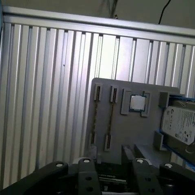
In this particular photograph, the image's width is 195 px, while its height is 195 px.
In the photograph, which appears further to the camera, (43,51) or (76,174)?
(43,51)

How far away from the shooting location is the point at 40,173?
0.312 ft

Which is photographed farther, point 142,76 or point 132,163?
point 142,76

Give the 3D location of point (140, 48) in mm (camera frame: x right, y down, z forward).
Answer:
(99, -114, 369)

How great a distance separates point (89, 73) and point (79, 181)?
0.300 m

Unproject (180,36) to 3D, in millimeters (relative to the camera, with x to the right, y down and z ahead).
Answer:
(193, -144, 372)

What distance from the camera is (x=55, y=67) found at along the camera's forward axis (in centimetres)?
36.6

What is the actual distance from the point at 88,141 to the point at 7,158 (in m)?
0.197

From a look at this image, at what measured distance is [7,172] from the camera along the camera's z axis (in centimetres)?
37.6

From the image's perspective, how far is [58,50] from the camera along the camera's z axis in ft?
1.195

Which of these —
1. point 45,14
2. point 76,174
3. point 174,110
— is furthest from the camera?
point 45,14

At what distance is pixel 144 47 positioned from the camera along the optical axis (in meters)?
0.370

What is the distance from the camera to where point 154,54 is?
37.1 cm

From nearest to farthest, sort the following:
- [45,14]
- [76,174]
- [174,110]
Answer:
1. [76,174]
2. [174,110]
3. [45,14]

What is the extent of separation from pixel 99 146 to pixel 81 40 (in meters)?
0.245

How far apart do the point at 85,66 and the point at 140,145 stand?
0.723 ft

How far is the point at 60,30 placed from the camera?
14.23 inches

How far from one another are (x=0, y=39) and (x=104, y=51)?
0.234 m

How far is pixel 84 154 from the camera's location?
0.373 metres

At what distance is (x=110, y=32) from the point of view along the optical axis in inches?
14.34

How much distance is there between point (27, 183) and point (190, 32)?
1.402ft

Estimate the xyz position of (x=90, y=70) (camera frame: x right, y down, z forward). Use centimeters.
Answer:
(-1.6, -6.2, 36.9)
